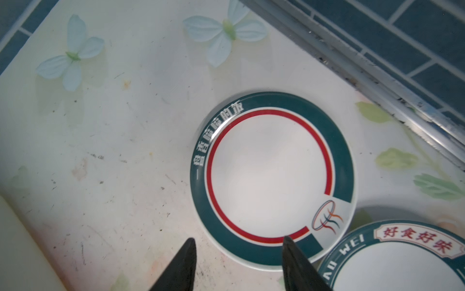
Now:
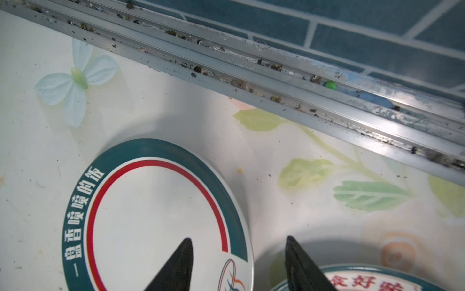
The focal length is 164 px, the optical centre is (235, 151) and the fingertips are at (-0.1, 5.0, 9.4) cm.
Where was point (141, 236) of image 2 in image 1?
[255, 166]
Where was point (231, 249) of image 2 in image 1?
[333, 193]
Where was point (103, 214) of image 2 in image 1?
[230, 140]
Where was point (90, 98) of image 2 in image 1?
[234, 48]
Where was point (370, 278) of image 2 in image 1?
[432, 235]
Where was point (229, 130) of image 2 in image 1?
[348, 112]
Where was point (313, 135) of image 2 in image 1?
[410, 136]
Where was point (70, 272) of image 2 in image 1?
[193, 174]
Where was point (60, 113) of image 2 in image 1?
[203, 50]
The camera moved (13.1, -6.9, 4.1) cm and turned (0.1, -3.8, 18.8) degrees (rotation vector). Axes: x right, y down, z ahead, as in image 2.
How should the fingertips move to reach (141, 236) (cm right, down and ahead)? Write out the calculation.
In image 1: (255, 166)
Lens distortion: small
With the camera's turn undone = (255, 166) rotated by (-0.1, 3.8, -18.8) degrees = (270, 157)
Disparity in x = 270 − 141 = 129 px
Pixels from centre = 270 − 235 = 35 px
Depth = (focal length × move right − pixels from centre × move ahead) / disparity = (164 × 13.1 − 35 × 4.1) / 129 = (2148.4 − 143.5) / 129 = 2004.9 / 129 = 15.5 cm
Right of the camera ≈ -8.9 cm
Down from the camera ≈ 7.6 cm
From the fingertips = (right, down, depth) − fingertips = (-8.9, 7.6, 15.5) − (-0.1, 5.0, 9.4) = (-8.8, 2.6, 6.1) cm
Between the fingers? no
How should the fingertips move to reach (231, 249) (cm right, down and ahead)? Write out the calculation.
In image 1: (333, 193)
Lens distortion: small
With the camera's turn undone = (333, 193) rotated by (-0.1, 3.8, -18.8) degrees = (357, 158)
Disparity in x = 357 − 231 = 126 px
Pixels from centre = 357 − 235 = 122 px
Depth = (focal length × move right − pixels from centre × move ahead) / disparity = (164 × 13.1 − 122 × 4.1) / 126 = (2148.4 − 500.2) / 126 = 1648.2 / 126 = 13.1 cm
Right of the camera ≈ -0.4 cm
Down from the camera ≈ 7.3 cm
From the fingertips = (right, down, depth) − fingertips = (-0.4, 7.3, 13.1) − (-0.1, 5.0, 9.4) = (-0.3, 2.3, 3.7) cm
Between the fingers? no
